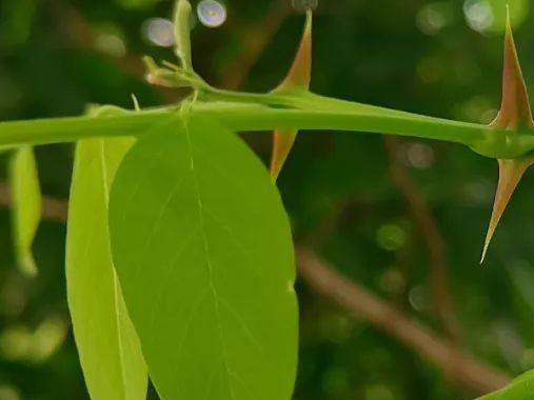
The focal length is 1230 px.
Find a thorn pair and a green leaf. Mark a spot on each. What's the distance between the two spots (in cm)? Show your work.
Thorn pair: at (510, 123), depth ≈ 12.0 cm
Green leaf: at (208, 283), depth ≈ 12.3 cm
Difference in the image plane ≈ 3.4 cm
Depth difference = 12.3 − 12.0 = 0.3 cm
Straight-line distance = √(difference in the image plane² + depth difference²) = √(3.4² + 0.3²) = 3.4 cm
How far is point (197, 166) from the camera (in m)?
0.122
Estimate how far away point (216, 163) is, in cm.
12.2
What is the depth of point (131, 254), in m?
0.121
